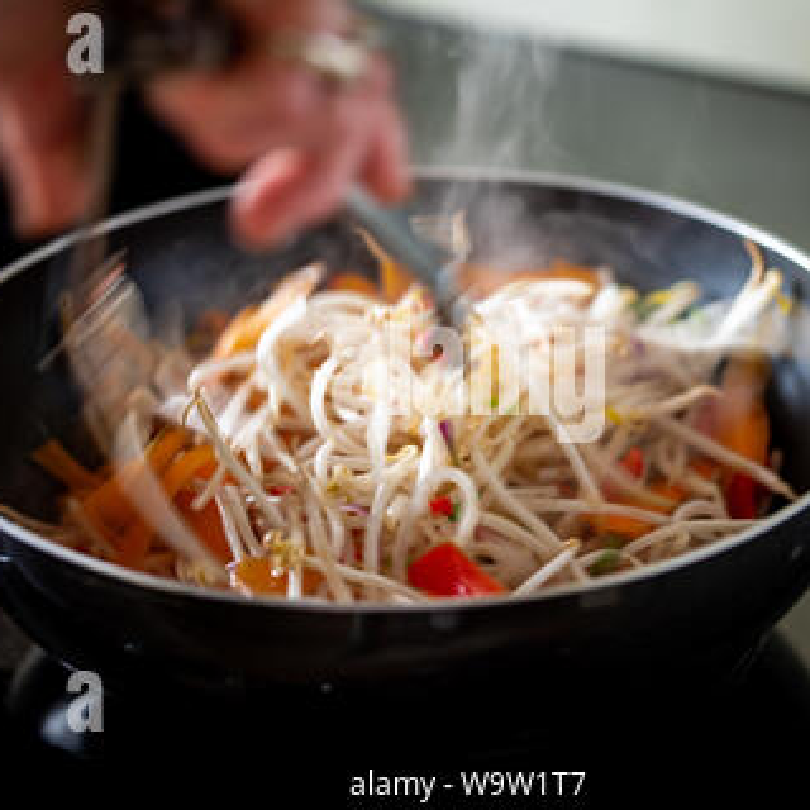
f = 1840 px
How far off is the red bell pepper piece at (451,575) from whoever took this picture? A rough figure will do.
About 48 cm
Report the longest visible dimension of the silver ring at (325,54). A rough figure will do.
About 2 cm
